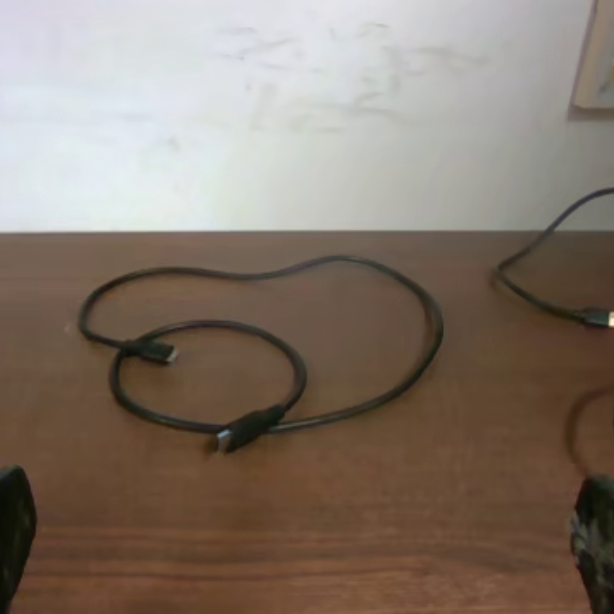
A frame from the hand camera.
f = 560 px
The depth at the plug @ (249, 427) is 33.9 cm.
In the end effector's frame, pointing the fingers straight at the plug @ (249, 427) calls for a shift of 3.7 cm left and 13.8 cm down.
